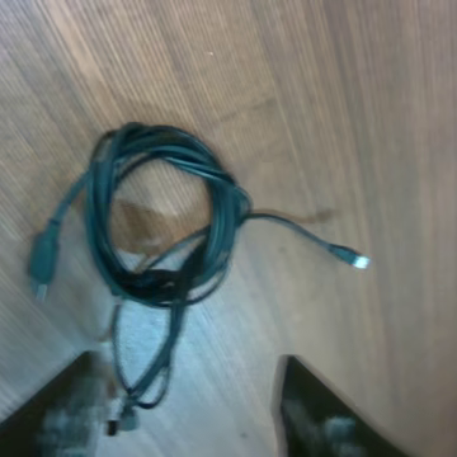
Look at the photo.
**Gripper needs to go left or right to reach the small plug @ (x=45, y=243)? Tell me briefly.**
Looks like left.

**What distance along the pointing axis separates the jaws from the small plug @ (x=45, y=243) (cm)? Tell me briefly.**
Around 12.6 cm forward.

